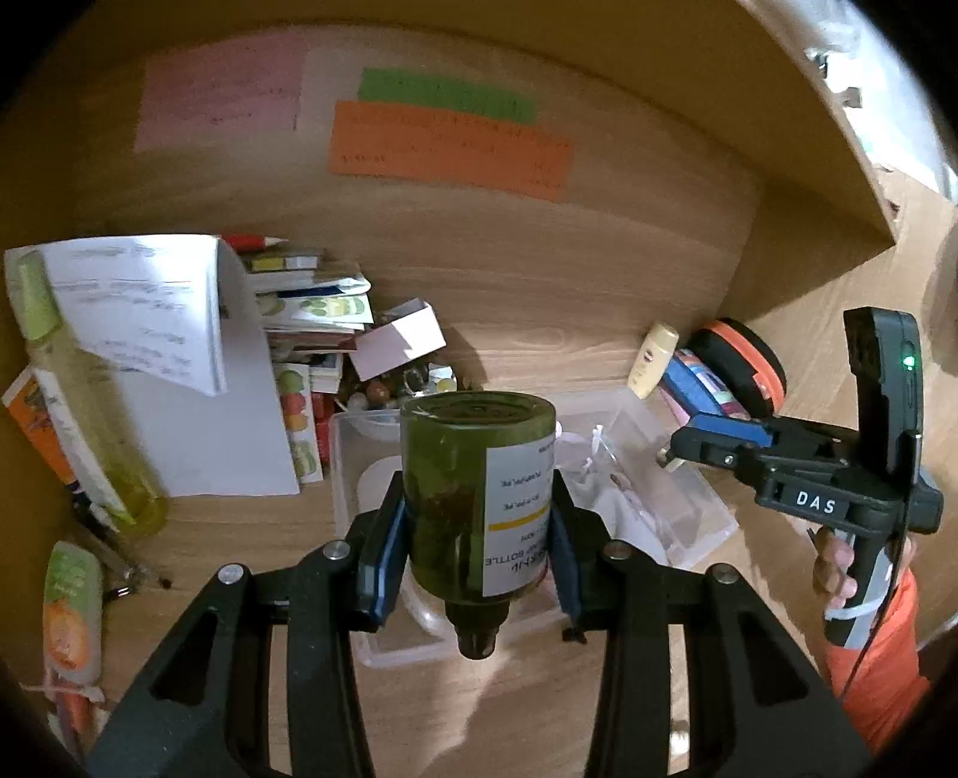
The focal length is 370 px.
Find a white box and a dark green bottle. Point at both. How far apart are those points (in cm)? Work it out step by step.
White box: pixel (401, 341), depth ≈ 26.9 cm
Dark green bottle: pixel (472, 490), depth ≈ 8.2 cm
Offset across the image ≈ 8.1 cm
Depth offset = 26.9 - 8.2 = 18.7 cm
Straight-line distance = √(offset across the image² + depth offset²) = √(8.1² + 18.7²) = 20.4 cm
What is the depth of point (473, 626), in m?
0.090
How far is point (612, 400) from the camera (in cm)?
31.7
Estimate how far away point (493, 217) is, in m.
0.301
